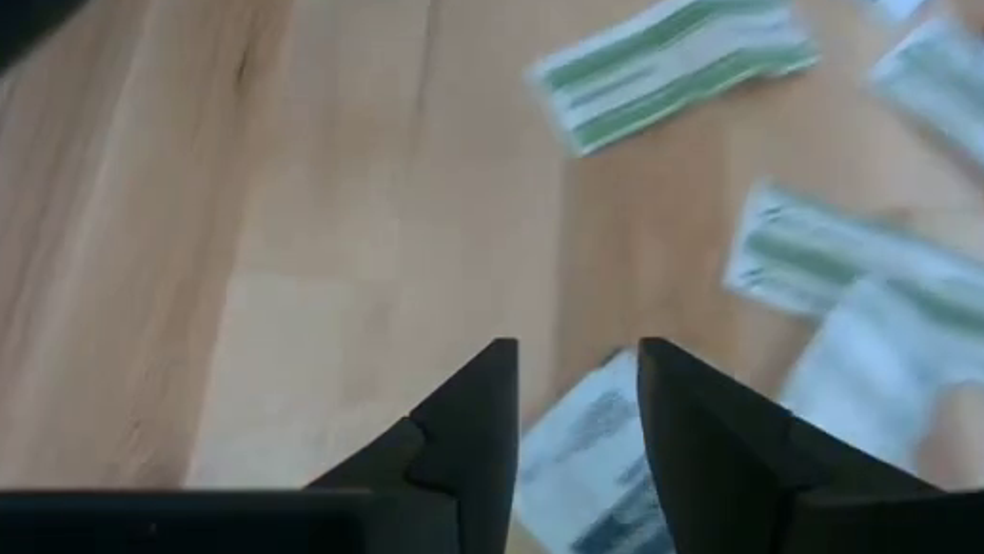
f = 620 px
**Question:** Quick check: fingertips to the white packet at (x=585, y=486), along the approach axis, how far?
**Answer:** Estimated 0.9 in.

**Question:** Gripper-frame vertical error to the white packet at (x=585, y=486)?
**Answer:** The gripper should go 1.7 in down.

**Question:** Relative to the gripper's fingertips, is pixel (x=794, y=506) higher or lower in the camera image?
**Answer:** Pixel (x=794, y=506) is lower in the camera image.

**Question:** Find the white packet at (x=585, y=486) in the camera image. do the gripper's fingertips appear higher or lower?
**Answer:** The gripper's fingertips are higher in the camera image.

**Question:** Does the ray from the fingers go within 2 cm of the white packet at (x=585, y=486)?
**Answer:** No.

